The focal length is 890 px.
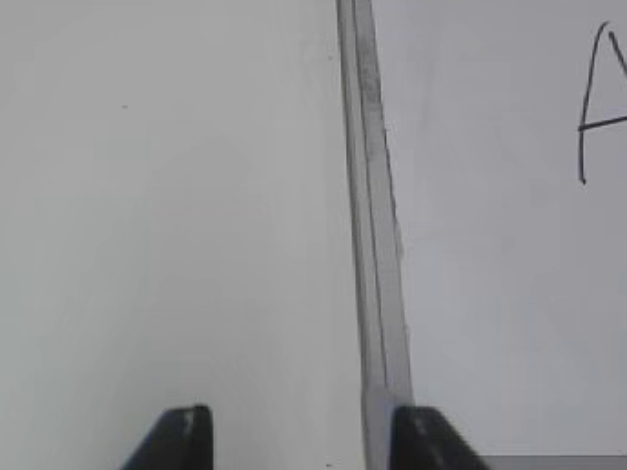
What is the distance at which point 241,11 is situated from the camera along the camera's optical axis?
51.5 cm

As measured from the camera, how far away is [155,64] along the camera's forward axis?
489 mm

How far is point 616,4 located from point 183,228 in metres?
0.273

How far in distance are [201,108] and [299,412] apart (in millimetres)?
182

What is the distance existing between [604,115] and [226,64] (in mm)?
197

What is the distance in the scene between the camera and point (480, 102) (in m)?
0.462

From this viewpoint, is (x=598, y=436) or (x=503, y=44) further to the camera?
(x=503, y=44)

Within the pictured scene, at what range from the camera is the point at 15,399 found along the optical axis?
367 millimetres

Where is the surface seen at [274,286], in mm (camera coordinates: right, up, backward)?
(-18, -23, -400)

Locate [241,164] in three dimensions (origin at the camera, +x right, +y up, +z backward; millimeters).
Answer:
(-36, 35, -444)

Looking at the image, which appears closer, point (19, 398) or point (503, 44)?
point (19, 398)

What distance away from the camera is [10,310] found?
0.394 metres

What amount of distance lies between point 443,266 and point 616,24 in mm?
190

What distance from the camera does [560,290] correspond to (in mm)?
393

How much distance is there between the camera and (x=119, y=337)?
38.5cm

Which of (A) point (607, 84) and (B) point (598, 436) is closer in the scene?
(B) point (598, 436)

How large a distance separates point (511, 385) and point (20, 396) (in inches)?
7.91

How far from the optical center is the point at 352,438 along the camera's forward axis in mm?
356

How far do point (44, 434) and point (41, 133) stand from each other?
0.558 feet

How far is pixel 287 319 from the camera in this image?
0.389m

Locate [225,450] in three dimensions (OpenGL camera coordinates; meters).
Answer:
(-0.035, -0.085, -0.353)
